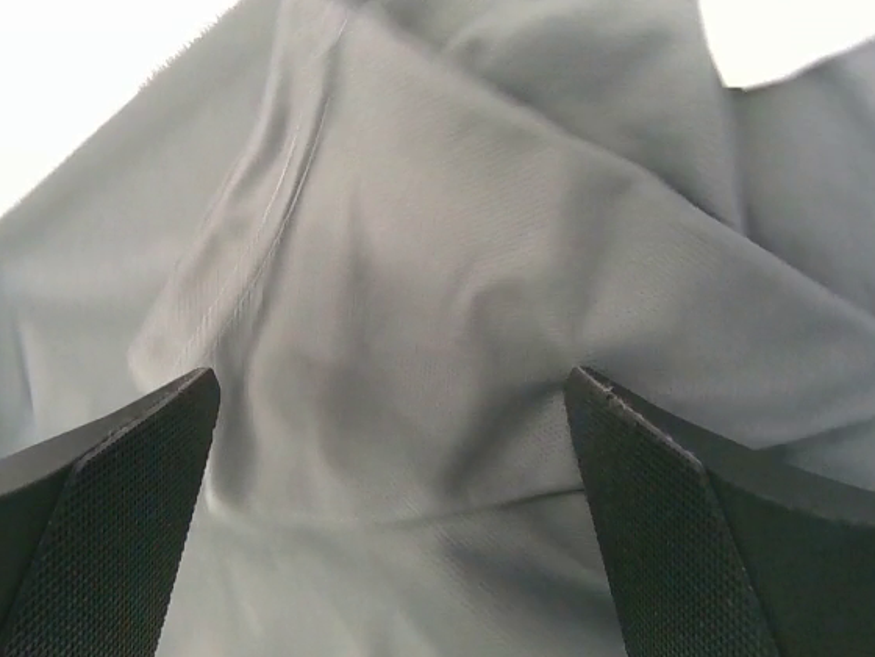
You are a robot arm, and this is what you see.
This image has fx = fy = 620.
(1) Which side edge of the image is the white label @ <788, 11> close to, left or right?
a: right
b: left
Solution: a
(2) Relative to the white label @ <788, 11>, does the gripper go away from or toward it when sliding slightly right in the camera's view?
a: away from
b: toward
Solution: b
